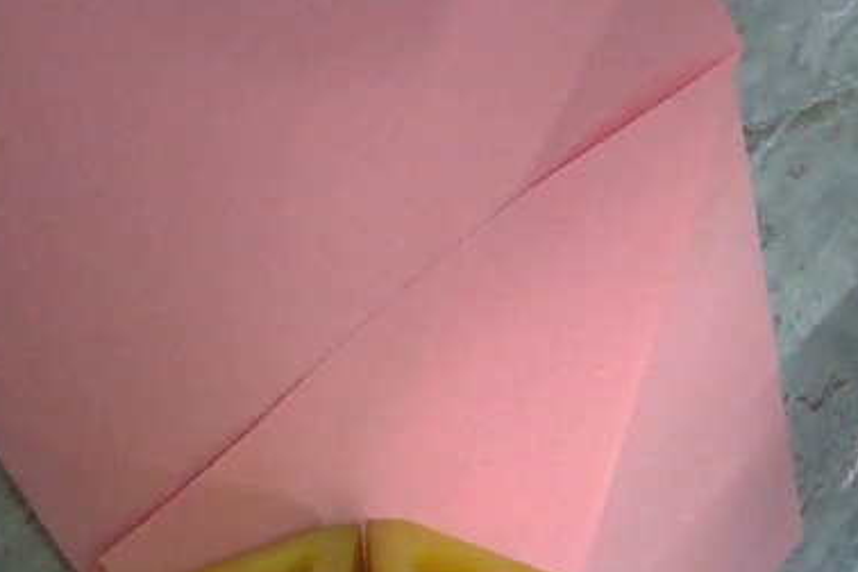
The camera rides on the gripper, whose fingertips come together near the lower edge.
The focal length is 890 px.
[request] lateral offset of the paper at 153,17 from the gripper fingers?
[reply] left by 1.6 centimeters
